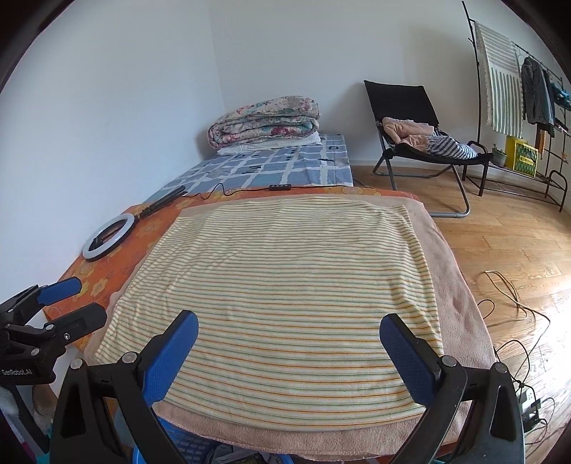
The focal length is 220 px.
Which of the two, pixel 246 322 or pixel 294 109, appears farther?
pixel 294 109

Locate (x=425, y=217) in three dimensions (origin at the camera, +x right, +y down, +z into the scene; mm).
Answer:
(331, -73, 446)

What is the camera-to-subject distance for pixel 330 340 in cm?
24.8

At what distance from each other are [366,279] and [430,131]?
50.21 inches

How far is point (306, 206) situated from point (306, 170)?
39.6cm

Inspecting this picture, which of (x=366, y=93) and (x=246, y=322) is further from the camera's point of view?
(x=366, y=93)

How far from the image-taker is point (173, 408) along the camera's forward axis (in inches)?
7.36

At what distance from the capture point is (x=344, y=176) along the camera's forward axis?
74.0 cm

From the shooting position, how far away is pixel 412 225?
42.2 centimetres

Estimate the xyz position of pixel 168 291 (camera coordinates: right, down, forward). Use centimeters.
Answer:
(-21.1, 7.6, 34.5)

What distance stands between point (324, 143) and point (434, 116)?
0.900 metres

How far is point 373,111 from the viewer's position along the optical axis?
122.0cm

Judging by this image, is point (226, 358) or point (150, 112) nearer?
point (226, 358)

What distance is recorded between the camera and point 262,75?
55.51 inches

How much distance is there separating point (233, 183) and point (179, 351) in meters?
0.838

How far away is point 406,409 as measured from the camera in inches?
6.37

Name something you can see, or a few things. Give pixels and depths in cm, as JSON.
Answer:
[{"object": "black folding chair", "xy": [403, 101], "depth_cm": 117.7}, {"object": "fuzzy beige blanket", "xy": [453, 286], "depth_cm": 28.1}, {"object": "folded floral quilt", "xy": [264, 120], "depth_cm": 118.9}]

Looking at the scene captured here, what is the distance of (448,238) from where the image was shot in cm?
84.0
